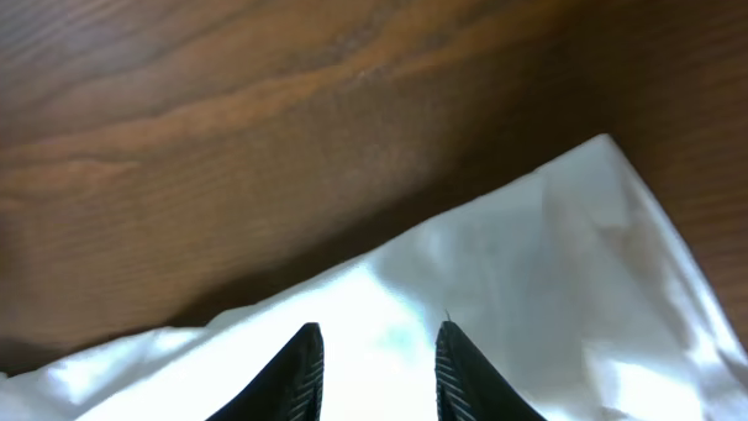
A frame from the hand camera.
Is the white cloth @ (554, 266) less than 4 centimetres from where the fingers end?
no

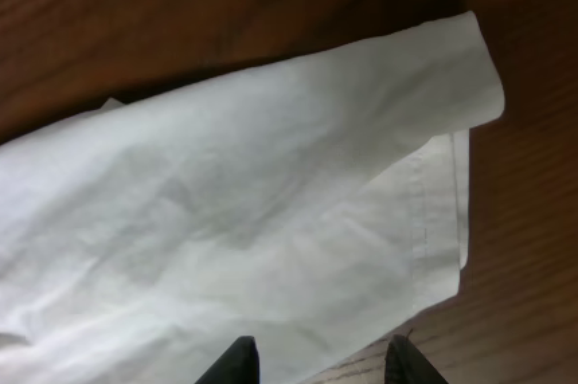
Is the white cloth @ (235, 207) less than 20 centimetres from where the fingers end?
yes

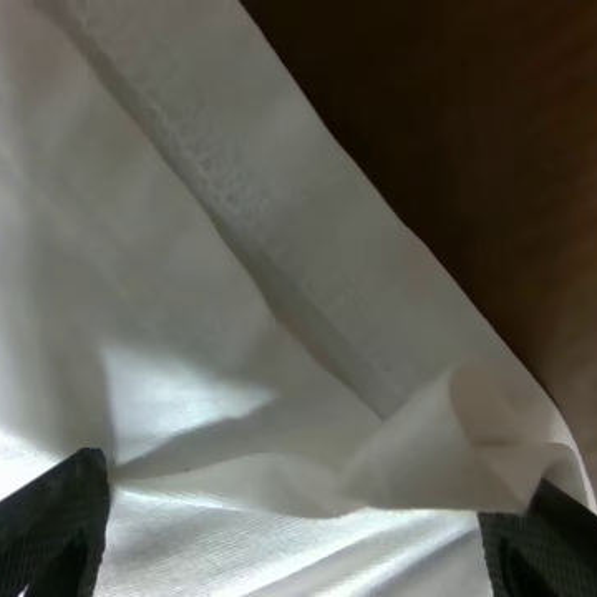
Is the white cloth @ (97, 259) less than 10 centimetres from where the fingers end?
yes

